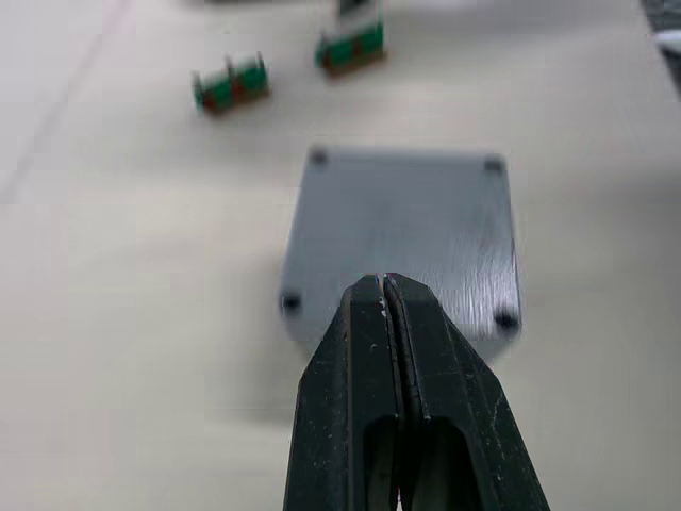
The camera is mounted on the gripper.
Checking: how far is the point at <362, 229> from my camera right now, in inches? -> I'd say 5.6 inches.
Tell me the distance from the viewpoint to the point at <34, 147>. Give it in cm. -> Somewhere near 26.6 centimetres.
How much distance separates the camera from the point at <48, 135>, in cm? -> 27.0 centimetres or so.
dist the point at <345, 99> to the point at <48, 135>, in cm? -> roughly 19.6 centimetres
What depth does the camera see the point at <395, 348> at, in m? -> Depth: 0.067 metres.
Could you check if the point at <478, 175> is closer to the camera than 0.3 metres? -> Yes.
